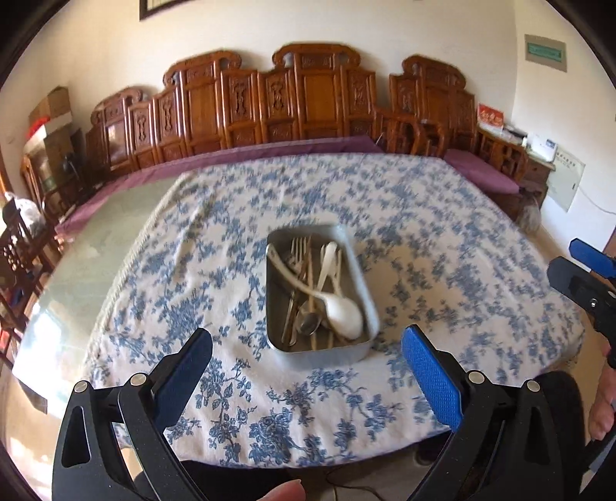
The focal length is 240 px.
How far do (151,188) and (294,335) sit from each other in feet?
2.452

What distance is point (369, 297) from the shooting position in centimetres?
26.7

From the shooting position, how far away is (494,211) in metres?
0.512

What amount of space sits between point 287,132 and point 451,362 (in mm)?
1432

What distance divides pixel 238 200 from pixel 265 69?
1.122 metres

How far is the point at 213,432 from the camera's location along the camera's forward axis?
0.657ft

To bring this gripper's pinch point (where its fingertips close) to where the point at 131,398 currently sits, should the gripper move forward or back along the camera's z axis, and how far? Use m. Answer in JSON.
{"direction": "back", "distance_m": 0.077}

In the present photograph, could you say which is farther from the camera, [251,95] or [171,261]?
[251,95]

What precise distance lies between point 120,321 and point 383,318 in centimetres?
42.6

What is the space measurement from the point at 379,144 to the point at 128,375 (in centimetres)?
141.6

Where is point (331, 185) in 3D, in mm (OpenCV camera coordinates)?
(61, -199, 588)

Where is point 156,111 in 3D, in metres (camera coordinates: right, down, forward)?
(-0.971, -0.969, 1.062)

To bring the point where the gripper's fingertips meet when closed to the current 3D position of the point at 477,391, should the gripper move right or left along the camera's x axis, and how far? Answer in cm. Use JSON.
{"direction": "right", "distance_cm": 6.0}

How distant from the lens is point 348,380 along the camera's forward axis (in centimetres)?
24.9

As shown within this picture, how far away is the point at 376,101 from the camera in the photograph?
3.793 ft

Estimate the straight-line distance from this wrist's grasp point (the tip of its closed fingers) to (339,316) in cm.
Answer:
15.2

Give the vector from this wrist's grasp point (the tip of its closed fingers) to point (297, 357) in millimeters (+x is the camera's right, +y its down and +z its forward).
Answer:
(-10, 64, 101)

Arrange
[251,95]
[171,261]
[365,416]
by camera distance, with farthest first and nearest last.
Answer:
[251,95], [171,261], [365,416]

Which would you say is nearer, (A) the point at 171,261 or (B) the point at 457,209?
(A) the point at 171,261

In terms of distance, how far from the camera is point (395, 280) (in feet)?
1.165

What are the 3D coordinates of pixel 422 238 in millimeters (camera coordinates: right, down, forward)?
(226, -46, 427)

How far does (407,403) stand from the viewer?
0.723 feet

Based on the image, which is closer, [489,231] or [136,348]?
[136,348]

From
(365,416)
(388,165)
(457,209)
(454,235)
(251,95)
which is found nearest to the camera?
(365,416)

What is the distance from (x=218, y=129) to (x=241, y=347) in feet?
4.473

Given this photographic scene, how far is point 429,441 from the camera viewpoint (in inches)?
7.52

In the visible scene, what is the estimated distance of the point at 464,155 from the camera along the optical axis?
1.150 metres
